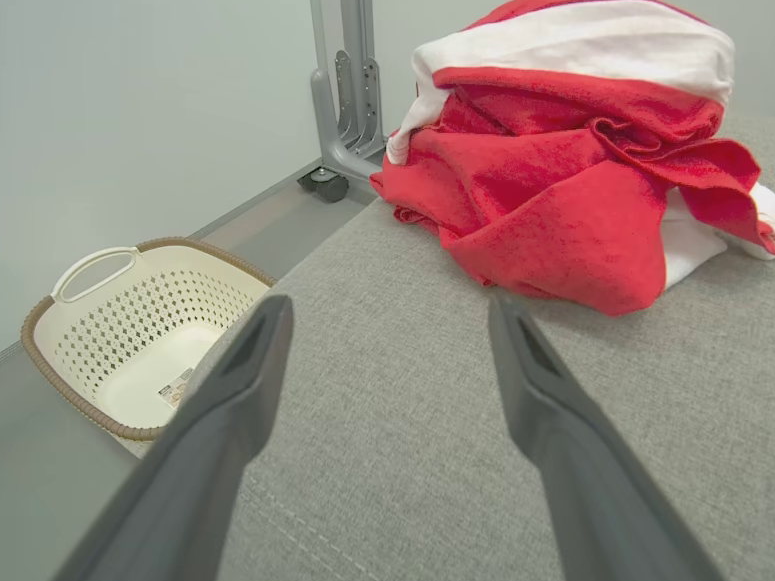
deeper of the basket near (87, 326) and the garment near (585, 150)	the basket
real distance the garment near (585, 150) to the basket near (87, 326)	63.1 cm
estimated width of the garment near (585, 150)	17.5 cm
